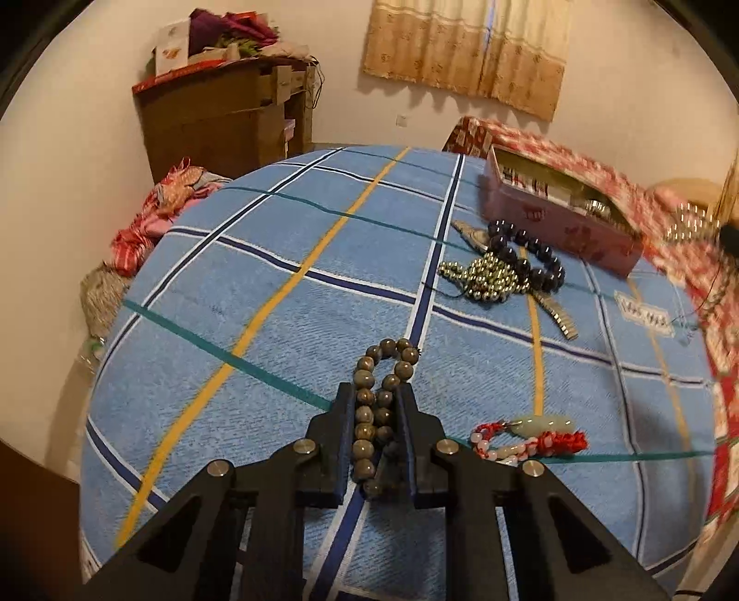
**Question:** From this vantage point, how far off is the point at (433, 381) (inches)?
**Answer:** 5.4 inches

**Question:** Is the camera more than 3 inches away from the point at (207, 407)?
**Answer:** yes

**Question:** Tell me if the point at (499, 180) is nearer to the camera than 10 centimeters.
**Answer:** no

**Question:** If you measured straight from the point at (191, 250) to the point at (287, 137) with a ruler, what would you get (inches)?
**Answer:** 60.0 inches

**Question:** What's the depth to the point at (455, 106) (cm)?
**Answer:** 162.1 centimeters

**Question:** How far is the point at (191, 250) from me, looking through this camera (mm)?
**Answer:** 172 millimeters

